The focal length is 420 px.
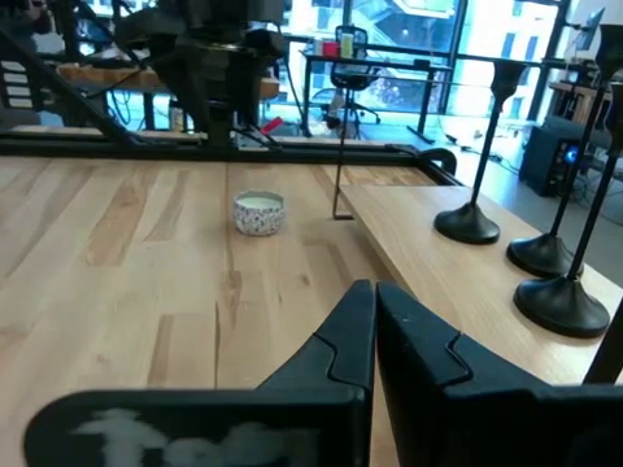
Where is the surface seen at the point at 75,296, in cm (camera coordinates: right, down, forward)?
(-19.8, 5.3, 37.0)

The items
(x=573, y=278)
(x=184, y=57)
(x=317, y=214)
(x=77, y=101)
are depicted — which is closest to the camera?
(x=573, y=278)

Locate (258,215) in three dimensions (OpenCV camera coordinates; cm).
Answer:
(-5.8, -2.0, 48.0)

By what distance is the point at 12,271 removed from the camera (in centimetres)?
39.7

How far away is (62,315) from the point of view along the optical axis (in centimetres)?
34.7

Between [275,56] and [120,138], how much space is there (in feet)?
1.190

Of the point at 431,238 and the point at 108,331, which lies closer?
the point at 108,331

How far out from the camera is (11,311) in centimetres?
34.8

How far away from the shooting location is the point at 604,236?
263.1 cm

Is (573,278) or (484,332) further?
(573,278)

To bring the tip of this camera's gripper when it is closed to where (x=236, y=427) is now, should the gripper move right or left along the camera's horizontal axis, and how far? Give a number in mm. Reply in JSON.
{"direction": "left", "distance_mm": 25}

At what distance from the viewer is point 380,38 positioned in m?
3.829

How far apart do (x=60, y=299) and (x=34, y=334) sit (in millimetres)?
45

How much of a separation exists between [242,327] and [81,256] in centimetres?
19.4

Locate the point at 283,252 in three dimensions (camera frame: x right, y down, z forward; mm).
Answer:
(-29, 20, 463)

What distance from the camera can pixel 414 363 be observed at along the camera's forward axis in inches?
2.70

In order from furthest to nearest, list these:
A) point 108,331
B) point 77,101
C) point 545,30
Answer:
point 545,30, point 77,101, point 108,331

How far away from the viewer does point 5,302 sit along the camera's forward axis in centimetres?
35.8

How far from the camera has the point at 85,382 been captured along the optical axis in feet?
0.947

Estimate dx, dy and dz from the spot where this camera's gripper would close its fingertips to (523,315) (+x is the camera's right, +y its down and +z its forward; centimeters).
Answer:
(14.1, 4.3, 19.7)

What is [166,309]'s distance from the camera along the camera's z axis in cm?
36.3

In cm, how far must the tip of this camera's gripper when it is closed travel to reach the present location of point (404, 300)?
1.7

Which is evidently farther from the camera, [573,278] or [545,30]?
[545,30]

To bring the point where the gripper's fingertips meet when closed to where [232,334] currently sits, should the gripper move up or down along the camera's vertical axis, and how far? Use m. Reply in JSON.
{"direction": "down", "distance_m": 0.061}

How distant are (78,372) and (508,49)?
464.3cm

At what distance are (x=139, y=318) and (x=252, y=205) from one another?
0.199 meters

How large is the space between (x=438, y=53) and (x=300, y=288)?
4.131m
